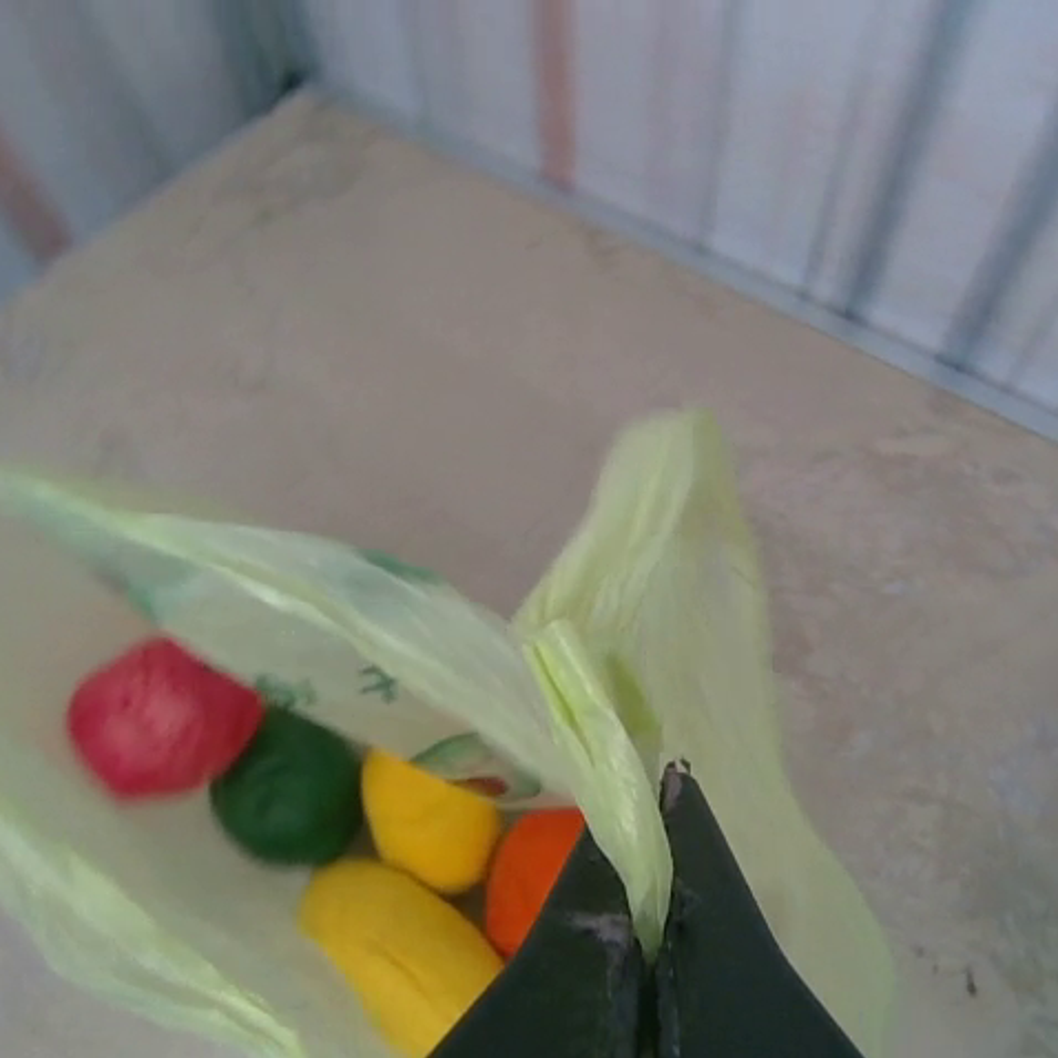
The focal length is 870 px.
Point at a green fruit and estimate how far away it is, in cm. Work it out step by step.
Position in the image: (284, 802)
Edge pixels: (243, 755), (351, 839)
Size in pixels = √((351 − 243)² + (839 − 755)²) = 137 px
Actual size ≈ 6.3 cm
Distance = focal length × actual size ÷ size in pixels = 870 × 6.3 ÷ 137 = 40.0 cm
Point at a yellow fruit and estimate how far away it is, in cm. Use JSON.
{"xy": [417, 963], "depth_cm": 34.7}
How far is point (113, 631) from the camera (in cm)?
48.4
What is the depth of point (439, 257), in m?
0.646
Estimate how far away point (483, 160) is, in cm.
72.4
